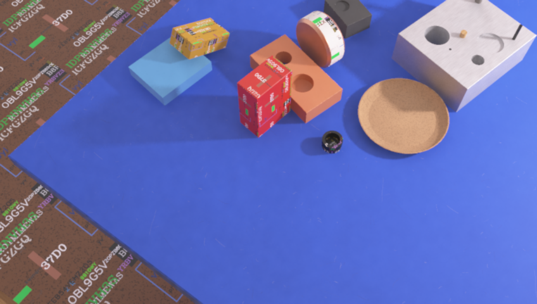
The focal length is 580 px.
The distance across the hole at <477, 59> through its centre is 2.0 cm.
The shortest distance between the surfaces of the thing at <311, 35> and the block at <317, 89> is 0.9 cm.
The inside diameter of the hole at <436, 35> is 3.9 cm.
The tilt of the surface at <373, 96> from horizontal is 24 deg.
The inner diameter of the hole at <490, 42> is 4.0 cm.
